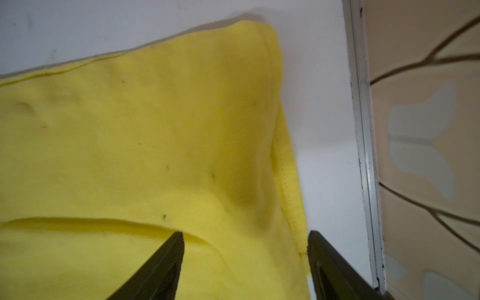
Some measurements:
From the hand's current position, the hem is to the right.
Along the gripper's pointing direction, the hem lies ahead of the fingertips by six centimetres.
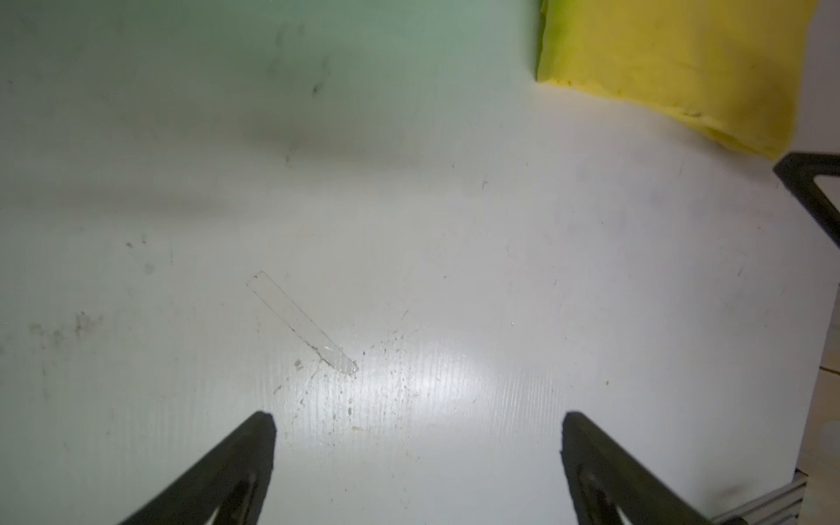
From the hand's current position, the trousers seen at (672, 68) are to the right.
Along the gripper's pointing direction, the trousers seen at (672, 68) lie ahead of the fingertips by twenty-two centimetres.
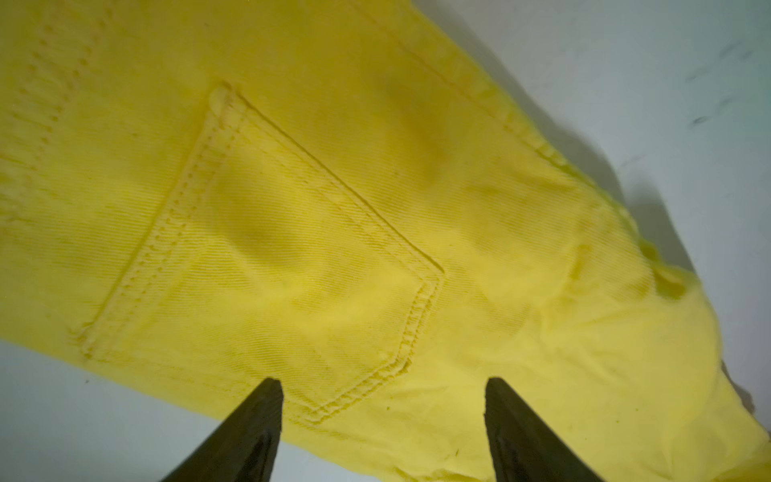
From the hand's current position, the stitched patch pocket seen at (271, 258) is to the left.
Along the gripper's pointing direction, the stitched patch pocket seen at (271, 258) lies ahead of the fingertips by four centimetres.
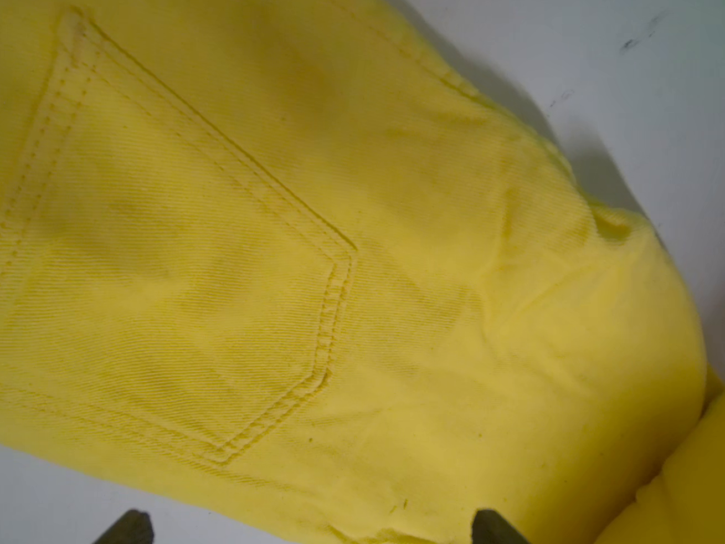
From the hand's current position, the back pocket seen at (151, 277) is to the left.
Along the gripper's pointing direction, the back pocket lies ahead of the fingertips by seven centimetres.
